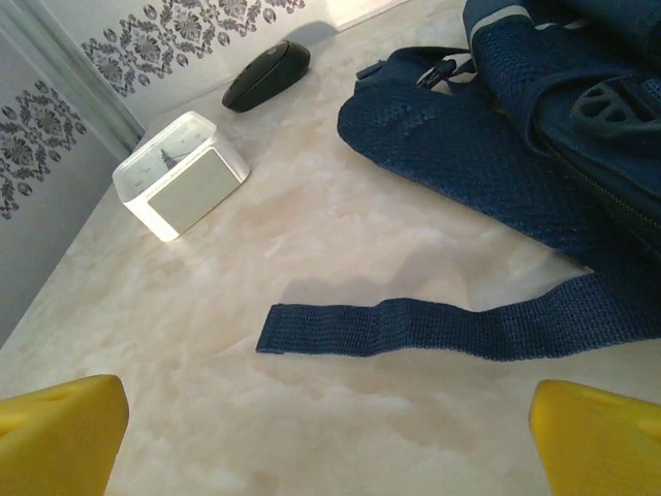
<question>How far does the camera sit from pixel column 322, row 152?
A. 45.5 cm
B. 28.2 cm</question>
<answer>B. 28.2 cm</answer>
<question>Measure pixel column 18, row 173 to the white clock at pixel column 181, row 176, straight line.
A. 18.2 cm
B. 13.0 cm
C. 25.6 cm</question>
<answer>C. 25.6 cm</answer>
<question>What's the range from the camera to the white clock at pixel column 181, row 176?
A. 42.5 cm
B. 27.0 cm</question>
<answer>B. 27.0 cm</answer>
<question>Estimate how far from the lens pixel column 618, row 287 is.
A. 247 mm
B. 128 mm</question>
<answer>B. 128 mm</answer>
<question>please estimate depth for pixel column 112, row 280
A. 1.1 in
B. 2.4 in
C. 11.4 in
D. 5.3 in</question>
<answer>C. 11.4 in</answer>
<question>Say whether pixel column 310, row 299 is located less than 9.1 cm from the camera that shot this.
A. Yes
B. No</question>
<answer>B. No</answer>
